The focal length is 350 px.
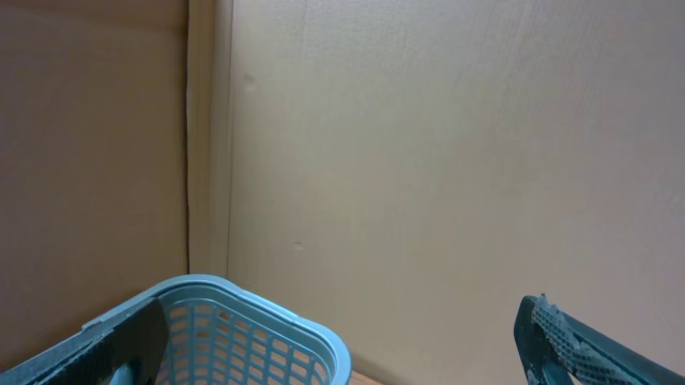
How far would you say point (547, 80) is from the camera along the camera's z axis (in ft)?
1.559

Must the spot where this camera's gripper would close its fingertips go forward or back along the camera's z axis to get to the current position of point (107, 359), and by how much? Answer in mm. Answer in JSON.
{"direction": "back", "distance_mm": 23}

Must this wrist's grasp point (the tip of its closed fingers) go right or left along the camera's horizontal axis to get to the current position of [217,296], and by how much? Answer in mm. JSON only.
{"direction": "left", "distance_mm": 194}

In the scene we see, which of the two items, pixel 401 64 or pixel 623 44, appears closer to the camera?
pixel 623 44

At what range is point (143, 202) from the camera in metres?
0.599

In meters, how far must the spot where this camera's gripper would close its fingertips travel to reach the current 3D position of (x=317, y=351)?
0.409

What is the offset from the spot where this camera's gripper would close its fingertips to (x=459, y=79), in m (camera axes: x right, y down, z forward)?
(0.176, -0.205, 0.426)

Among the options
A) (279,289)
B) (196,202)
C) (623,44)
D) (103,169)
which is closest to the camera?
(623,44)

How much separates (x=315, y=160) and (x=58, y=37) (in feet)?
1.335

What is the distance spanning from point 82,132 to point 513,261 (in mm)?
681

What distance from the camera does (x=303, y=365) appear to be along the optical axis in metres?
0.477

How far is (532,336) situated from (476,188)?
49.7 cm

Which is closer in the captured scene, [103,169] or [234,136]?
[103,169]

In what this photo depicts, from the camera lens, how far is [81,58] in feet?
1.542

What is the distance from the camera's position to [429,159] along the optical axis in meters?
0.572

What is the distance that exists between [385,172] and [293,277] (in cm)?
32.5

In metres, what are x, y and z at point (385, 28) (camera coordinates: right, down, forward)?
(0.067, -0.261, 0.547)

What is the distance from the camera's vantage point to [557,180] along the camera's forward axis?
50.2cm

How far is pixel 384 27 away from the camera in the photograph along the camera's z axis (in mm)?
547

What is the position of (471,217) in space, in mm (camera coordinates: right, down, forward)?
(210, 40, 569)

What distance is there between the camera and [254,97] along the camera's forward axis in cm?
67.8

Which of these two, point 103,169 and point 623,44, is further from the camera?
point 103,169

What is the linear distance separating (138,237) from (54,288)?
0.135 meters

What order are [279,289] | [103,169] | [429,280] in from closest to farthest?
1. [103,169]
2. [429,280]
3. [279,289]

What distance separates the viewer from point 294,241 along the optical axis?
2.410 ft

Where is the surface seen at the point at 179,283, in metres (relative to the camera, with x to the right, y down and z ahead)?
(-0.251, 0.139, 0.528)

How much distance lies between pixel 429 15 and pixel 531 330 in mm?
530
